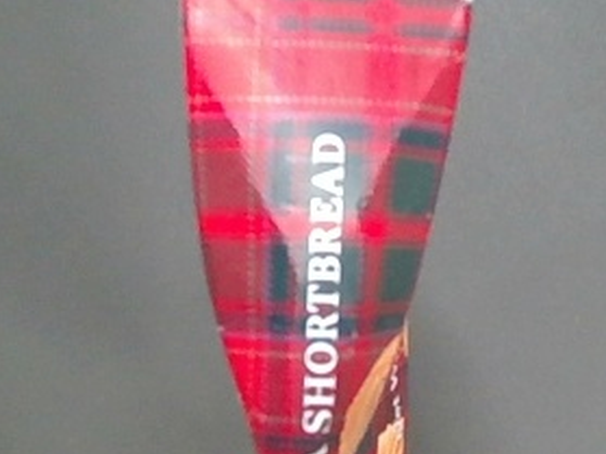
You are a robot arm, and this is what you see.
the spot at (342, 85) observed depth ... 0.112 metres.
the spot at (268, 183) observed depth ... 0.113 metres.
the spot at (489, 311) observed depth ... 0.432 metres.
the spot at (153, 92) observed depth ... 0.442 metres.
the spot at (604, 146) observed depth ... 0.417 metres.
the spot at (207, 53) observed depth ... 0.114 metres.
